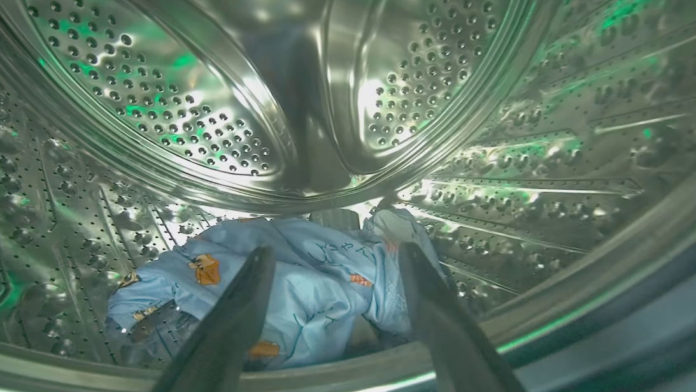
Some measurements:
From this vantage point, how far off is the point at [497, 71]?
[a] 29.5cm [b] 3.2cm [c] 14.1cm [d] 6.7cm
a
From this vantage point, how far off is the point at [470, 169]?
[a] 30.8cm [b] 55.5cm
a
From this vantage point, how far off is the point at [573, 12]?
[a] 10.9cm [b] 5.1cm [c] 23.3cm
c
